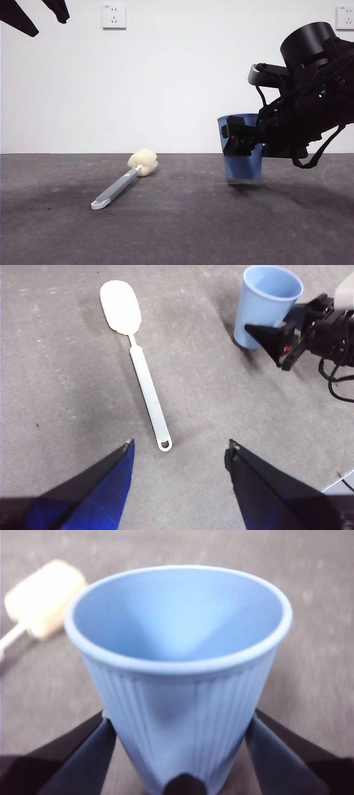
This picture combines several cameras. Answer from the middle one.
Input: How much lateral travel brings the tool tip in line with the brush at (147, 383), in centimeters?
Output: Left: 5.0 centimetres
Input: How far in front of the tool tip does the brush at (147, 383) sit along the gripper's axis, ignoring sideways offset, in centimeters?
Output: About 23.7 centimetres
Input: Where does the cup at (265, 303) sit, left or right, with respect to the gripper?
Output: Right
Input: By how much should the gripper move forward to bring its tips level with the cup at (265, 303), in centimeters?
Output: About 25.3 centimetres
